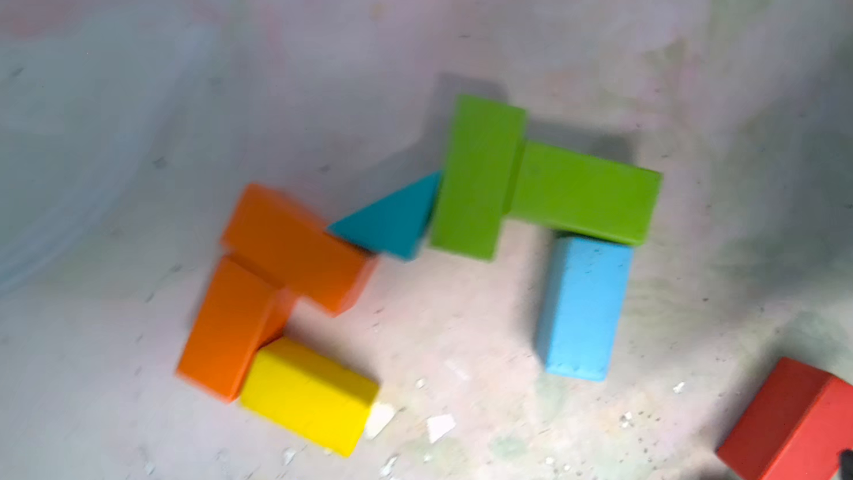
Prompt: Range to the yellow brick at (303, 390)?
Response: approx. 0.179 m

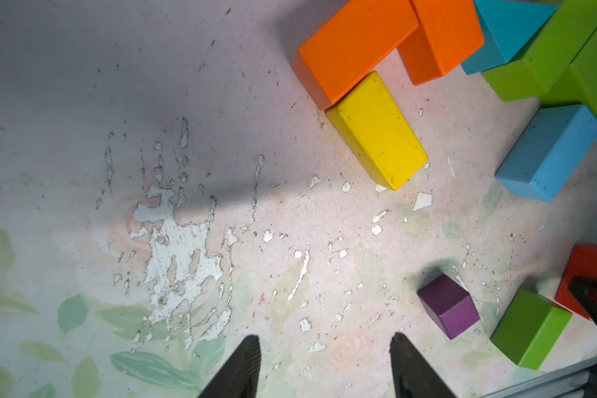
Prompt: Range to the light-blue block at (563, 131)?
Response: approx. 0.157 m

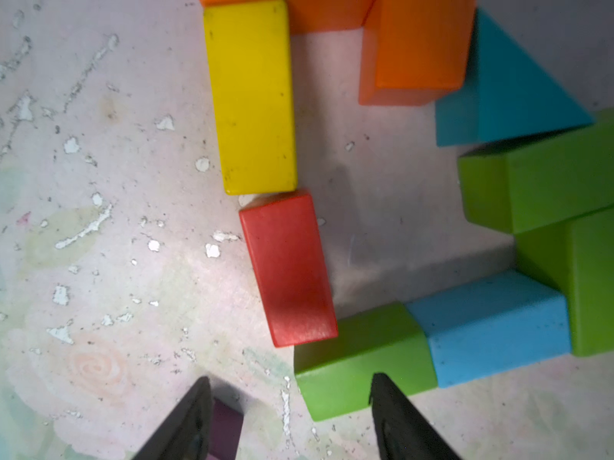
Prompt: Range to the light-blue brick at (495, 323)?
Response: approx. 0.111 m

